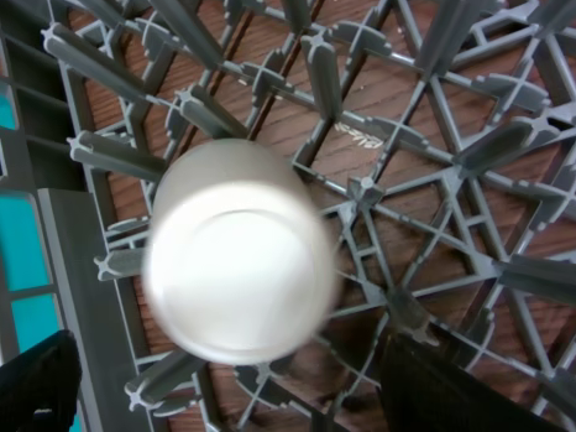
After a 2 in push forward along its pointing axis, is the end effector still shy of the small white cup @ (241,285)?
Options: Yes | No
No

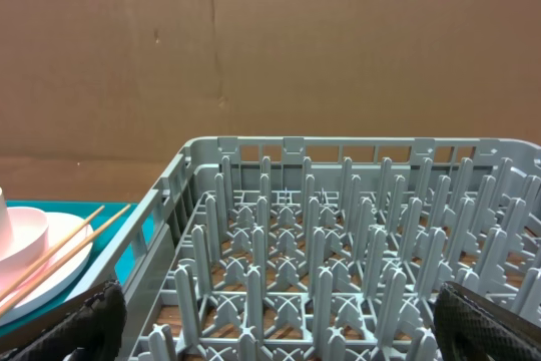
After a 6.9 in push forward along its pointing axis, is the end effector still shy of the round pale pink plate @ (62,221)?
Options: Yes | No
Yes

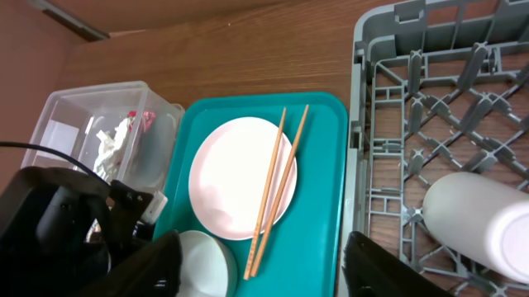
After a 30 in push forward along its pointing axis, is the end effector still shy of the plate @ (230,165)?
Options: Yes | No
No

